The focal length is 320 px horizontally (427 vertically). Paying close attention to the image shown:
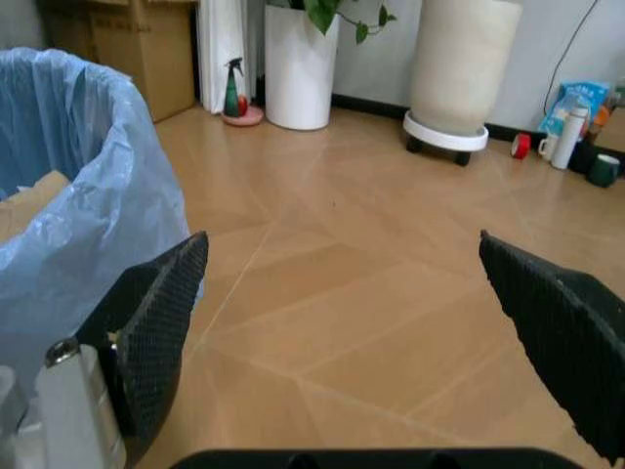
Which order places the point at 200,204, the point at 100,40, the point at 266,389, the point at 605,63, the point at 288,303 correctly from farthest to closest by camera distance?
the point at 605,63 > the point at 100,40 > the point at 200,204 > the point at 288,303 > the point at 266,389

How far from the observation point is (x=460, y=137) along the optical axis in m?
1.42

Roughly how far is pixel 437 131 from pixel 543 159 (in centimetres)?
69.5

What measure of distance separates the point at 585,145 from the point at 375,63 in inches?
43.99

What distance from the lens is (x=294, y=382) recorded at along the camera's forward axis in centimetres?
59.6

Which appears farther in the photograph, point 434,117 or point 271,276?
point 434,117

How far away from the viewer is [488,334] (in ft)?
2.40

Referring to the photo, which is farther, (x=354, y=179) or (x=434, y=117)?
(x=434, y=117)

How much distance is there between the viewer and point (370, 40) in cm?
188.7

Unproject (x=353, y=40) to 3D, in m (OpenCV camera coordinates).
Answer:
(0.257, -0.890, 1.911)

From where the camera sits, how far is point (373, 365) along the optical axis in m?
0.64

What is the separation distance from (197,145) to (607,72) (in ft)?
6.77

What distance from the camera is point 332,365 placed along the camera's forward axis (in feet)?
2.07

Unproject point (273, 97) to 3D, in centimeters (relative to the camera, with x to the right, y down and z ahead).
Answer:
(-18.8, -53.7, 162.4)

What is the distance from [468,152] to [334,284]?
3.385 ft

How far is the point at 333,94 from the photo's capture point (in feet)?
6.72

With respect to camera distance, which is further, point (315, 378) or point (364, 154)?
point (364, 154)

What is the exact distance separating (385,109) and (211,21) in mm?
1072

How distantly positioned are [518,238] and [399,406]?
739 mm

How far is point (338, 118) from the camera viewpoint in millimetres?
1852

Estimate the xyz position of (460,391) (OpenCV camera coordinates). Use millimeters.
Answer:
(292, 225, 615)

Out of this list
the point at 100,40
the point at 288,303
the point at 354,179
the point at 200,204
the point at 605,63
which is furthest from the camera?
the point at 605,63

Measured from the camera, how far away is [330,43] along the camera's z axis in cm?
154.1
